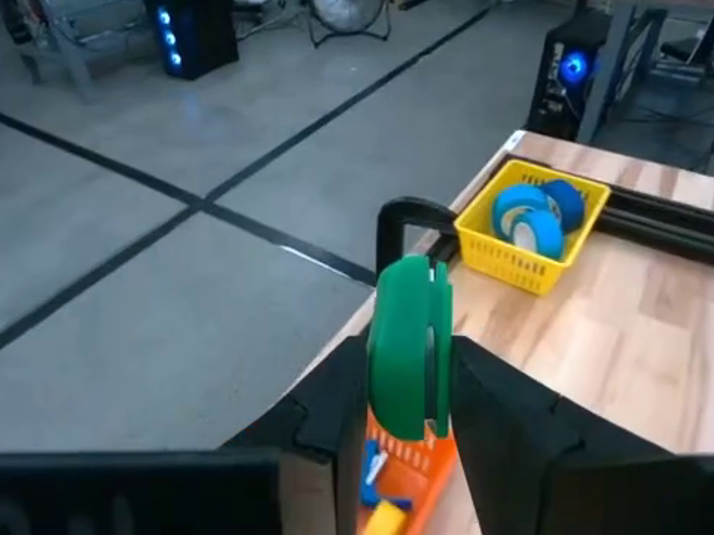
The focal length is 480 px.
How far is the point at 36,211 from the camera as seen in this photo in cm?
210.9

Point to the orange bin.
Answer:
[400, 476]

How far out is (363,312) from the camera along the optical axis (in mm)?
456

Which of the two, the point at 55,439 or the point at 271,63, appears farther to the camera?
the point at 271,63

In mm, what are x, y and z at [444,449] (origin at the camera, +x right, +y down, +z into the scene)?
(57, 119, 313)

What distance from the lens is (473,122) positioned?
2567mm

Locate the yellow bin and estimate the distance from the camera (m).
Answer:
(528, 231), 0.465 m

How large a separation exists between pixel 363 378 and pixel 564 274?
1.507ft

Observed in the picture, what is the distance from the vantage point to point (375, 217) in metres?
1.98

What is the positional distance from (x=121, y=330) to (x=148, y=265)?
316 mm

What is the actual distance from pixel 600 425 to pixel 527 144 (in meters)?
0.69

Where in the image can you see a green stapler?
(408, 349)

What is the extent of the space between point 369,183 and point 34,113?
2.11 m

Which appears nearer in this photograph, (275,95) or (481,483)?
(481,483)

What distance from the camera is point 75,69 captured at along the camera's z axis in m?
2.90

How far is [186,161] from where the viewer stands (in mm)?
2384

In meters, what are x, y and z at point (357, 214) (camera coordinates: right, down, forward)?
(0.005, -0.219, 2.007)

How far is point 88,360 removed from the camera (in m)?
1.51

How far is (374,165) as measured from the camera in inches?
89.97

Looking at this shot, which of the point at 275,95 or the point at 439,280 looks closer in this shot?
the point at 439,280
